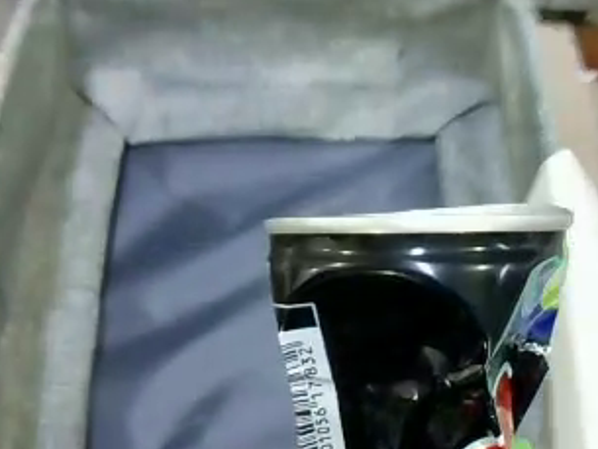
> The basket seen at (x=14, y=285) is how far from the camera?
28.4 cm
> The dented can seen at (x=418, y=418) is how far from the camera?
10.8 cm
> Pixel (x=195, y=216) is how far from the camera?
34.9 cm
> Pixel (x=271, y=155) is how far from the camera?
36.3 cm
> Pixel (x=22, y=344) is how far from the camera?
28.5 cm
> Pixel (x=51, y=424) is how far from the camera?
28.4 cm
